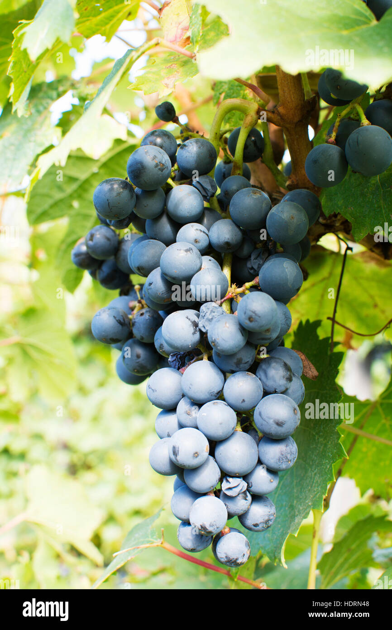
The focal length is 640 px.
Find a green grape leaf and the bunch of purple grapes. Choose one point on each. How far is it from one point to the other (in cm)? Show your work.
Green grape leaf: pixel (309, 445), depth ≈ 27.4 cm
Bunch of purple grapes: pixel (204, 324), depth ≈ 22.3 cm
Gap across the image ≈ 6.9 cm
Depth gap = 27.4 - 22.3 = 5.1 cm
Distance = √(gap across the image² + depth gap²) = √(6.9² + 5.1²) = 8.6 cm
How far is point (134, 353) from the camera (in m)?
0.264
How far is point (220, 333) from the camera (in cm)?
21.3
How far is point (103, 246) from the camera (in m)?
0.285
